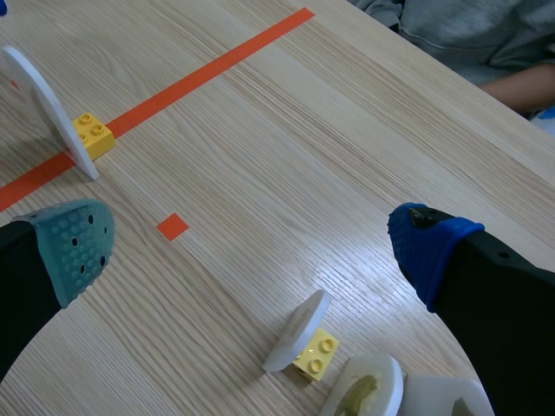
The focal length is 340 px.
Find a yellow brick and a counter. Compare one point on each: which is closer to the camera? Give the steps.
Yellow brick: at (314, 354), depth ≈ 24.2 cm
Counter: at (286, 156), depth ≈ 34.0 cm
Comparison: 24.2 < 34.0
Closer: yellow brick
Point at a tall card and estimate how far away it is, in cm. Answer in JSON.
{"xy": [48, 108], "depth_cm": 23.0}
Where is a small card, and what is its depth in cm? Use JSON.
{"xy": [297, 341], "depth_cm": 18.6}
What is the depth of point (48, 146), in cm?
30.5
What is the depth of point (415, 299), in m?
0.293
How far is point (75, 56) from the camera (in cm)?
35.7
